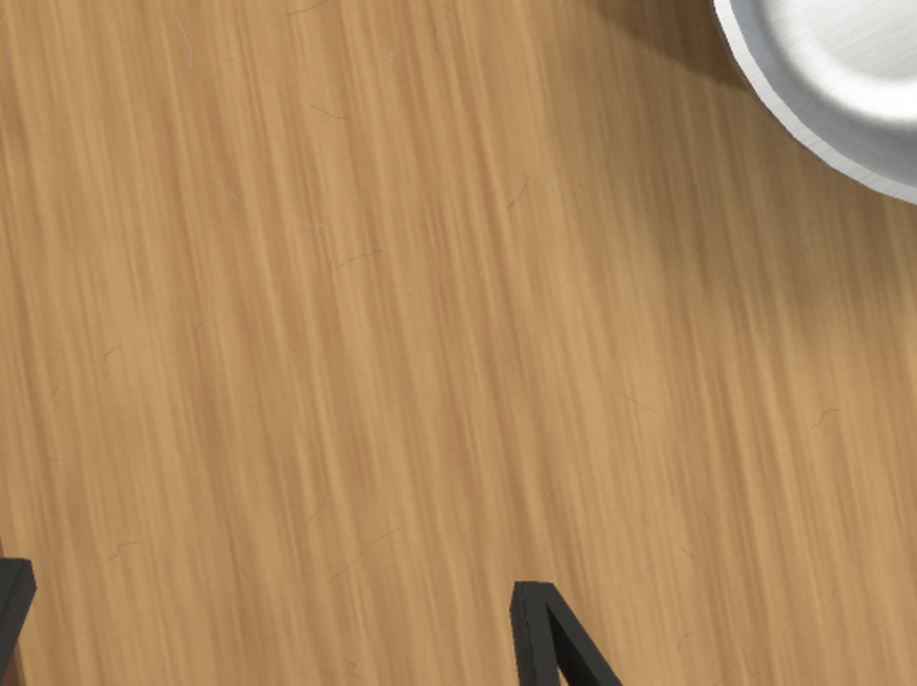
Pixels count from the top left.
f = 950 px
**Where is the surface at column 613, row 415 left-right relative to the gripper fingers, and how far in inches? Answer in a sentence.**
The lateral shift required before the jaws line up with the surface at column 613, row 415 is 2.7 inches to the right.

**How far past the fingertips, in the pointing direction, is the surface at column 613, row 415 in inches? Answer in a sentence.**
Along where the gripper points, the separation between its tips and the surface at column 613, row 415 is 2.7 inches.

